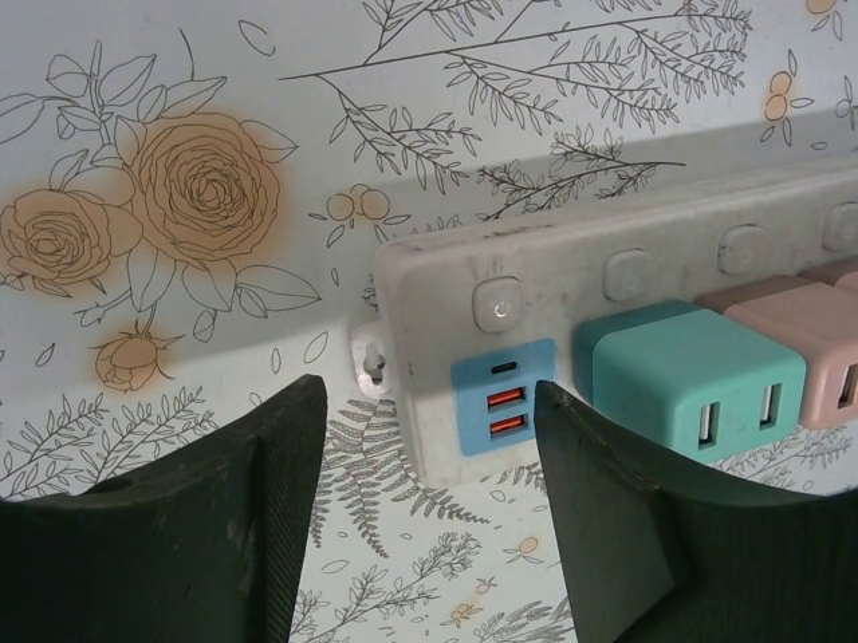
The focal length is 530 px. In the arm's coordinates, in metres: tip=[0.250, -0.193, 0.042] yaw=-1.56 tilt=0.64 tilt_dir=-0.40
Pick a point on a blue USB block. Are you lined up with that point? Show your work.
Blue USB block: pixel (492, 382)
Going straight down, the gripper lands at: (424, 383)
Offset right in the image: about 0.021 m
Offset up in the image: about -0.002 m
Image right, in the arm's axes = (cos(yaw), sin(yaw)) = (cos(-1.56), sin(-1.56)) = (0.011, -1.000)
Image up, in the arm's axes = (-sin(yaw), cos(yaw)) = (1.000, 0.011)
Move = offset right * image right + offset up * image up = 0.021 * (0.011, -1.000) + (-0.002) * (1.000, 0.011) = (-0.002, -0.021) m
Goal = tip + move = (0.250, -0.193) + (-0.002, -0.021) = (0.248, -0.214) m
Length of the move = sqrt((-0.002)^2 + (-0.021)^2) = 0.021 m
Lined up (within 0.02 m)? 0.021 >= 0.02, so no
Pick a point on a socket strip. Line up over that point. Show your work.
Socket strip: pixel (594, 260)
Going straight down, the gripper lands at: (424, 383)
Offset right in the image: about 0.052 m
Offset up in the image: about 0.033 m
Image right, in the arm's axes = (cos(yaw), sin(yaw)) = (cos(-1.56), sin(-1.56)) = (0.011, -1.000)
Image up, in the arm's axes = (-sin(yaw), cos(yaw)) = (1.000, 0.011)
Move = offset right * image right + offset up * image up = 0.052 * (0.011, -1.000) + 0.033 * (1.000, 0.011) = (0.034, -0.052) m
Goal = tip + move = (0.250, -0.193) + (0.034, -0.052) = (0.284, -0.245) m
Length of the move = sqrt(0.034^2 + (-0.052)^2) = 0.062 m
Lined up before the move (within 0.02 m)? 0.062 >= 0.02, so no
